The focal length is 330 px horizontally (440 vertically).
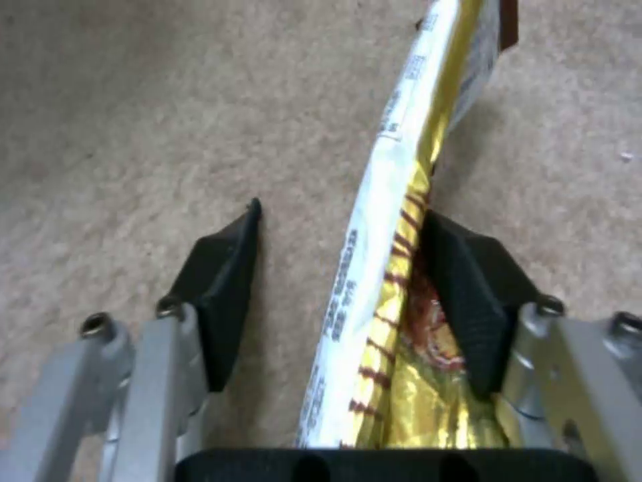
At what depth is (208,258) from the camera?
10.0 cm

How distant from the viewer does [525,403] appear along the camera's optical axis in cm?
8.3

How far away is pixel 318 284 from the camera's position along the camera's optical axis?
5.41 inches

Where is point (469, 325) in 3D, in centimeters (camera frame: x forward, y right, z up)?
(9.9, 4.5, -1.9)

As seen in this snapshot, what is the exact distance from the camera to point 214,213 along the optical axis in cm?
14.7

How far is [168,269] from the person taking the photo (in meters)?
0.133

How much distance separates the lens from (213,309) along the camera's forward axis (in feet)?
0.288

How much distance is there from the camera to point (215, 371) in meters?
0.089

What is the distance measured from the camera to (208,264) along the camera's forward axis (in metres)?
0.098

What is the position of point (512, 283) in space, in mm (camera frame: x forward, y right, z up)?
(93, 55, -9)

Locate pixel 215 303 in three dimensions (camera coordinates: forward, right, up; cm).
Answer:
(8.8, -2.9, -1.3)

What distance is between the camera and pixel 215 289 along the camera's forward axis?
90mm
